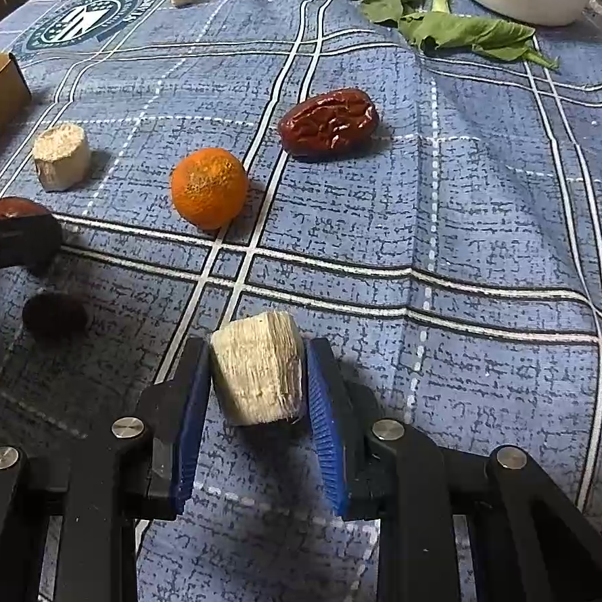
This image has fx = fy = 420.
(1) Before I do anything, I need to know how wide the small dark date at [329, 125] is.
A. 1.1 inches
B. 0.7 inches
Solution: A
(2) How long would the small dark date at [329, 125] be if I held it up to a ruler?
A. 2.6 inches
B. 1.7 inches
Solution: B
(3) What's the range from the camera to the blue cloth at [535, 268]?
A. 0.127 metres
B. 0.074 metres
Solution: A
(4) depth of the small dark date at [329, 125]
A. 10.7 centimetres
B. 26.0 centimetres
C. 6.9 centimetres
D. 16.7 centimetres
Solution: D
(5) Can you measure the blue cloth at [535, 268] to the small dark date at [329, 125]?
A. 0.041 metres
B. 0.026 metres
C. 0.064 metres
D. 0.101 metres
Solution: D
